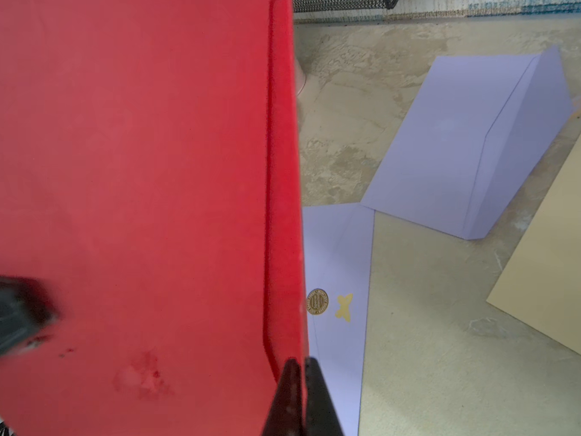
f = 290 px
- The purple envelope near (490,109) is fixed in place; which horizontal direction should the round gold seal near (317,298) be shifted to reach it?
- right
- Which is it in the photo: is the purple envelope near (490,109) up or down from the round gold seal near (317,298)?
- up
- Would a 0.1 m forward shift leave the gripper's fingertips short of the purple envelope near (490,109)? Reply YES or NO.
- YES
